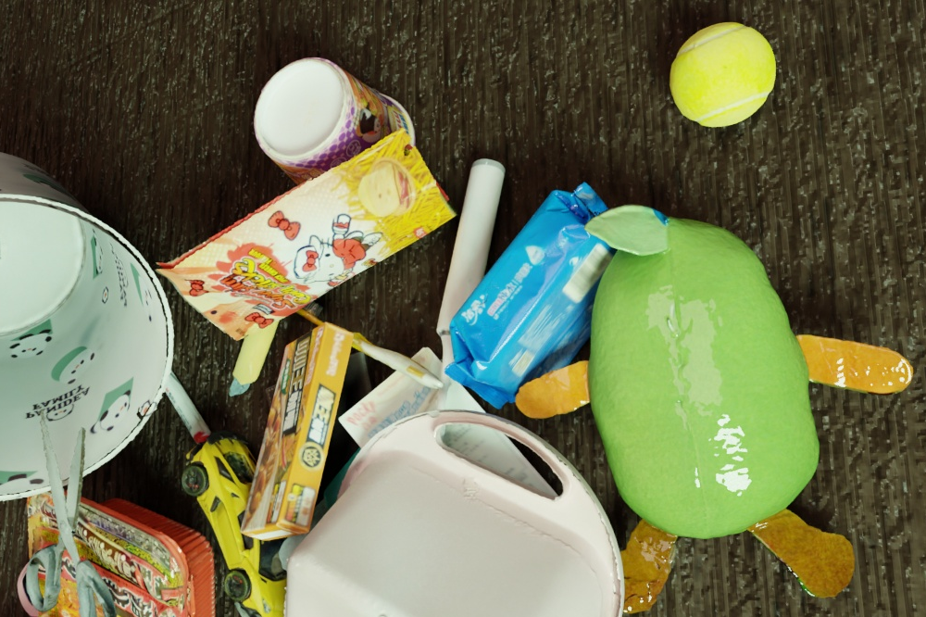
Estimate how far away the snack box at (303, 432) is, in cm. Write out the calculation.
Edge pixels: (325, 323), (272, 539)
Real size across the view ≈ 16.3 cm
Size in the image = sqrt((325 - 272)^2 + (539 - 323)^2) = 222 px
Focal length ≈ 850 px
Depth = focal length * real size / size in the image = 850 * 16.3 / 222 = 62.4 cm
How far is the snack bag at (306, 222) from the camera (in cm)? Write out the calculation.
Edge pixels: (192, 305), (430, 170)
Real size across the view ≈ 20.7 cm
Size in the image = sqrt((430 - 192)^2 + (305 - 170)^2) = 274 px
Depth = focal length * real size / size in the image = 850 * 20.7 / 274 = 64.2 cm
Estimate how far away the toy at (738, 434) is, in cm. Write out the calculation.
Edge pixels: (640, 205), (640, 612)
Real size across the view ≈ 24.8 cm
Size in the image = 612 - 205 = 407 px
Depth = focal length * real size / size in the image = 850 * 24.8 / 407 = 51.8 cm
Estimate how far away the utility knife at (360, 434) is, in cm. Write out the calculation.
Edge pixels: (440, 375), (270, 565)
Real size across the view ≈ 18.9 cm
Size in the image = sqrt((440 - 270)^2 + (565 - 375)^2) = 255 px
Depth = focal length * real size / size in the image = 850 * 18.9 / 255 = 63.0 cm
